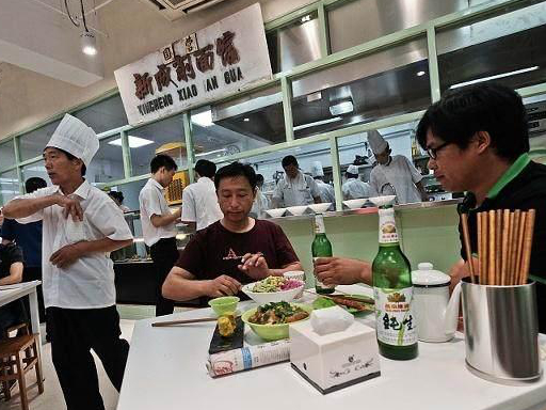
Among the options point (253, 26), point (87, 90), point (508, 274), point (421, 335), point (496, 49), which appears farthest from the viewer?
point (87, 90)

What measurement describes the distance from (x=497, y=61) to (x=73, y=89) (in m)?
5.32

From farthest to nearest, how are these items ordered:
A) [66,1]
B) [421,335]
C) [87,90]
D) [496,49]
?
[87,90]
[66,1]
[496,49]
[421,335]

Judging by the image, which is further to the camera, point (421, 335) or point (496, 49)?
point (496, 49)

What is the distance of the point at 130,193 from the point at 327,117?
9.86 ft

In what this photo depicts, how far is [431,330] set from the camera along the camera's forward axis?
848 mm

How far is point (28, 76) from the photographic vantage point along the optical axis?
5719 mm

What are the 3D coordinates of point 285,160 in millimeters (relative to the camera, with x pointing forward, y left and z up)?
(3554, -120, 449)

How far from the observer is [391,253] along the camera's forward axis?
780mm

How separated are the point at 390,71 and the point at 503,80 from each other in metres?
0.83

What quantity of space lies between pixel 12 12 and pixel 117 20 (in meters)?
1.21

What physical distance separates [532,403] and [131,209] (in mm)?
4859

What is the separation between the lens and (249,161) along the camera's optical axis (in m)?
3.84

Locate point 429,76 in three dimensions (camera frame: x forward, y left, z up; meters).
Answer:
(2.86, -1.25, 1.03)

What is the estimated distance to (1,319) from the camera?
250cm

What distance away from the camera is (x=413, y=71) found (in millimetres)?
3020

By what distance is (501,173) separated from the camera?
101cm

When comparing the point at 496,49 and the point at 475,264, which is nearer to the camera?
the point at 475,264

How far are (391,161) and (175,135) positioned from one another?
2650 mm

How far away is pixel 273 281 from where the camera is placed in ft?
4.11

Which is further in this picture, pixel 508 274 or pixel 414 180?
pixel 414 180

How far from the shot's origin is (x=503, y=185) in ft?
3.19

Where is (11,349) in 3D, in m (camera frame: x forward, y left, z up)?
(2.16, 1.68, -0.93)
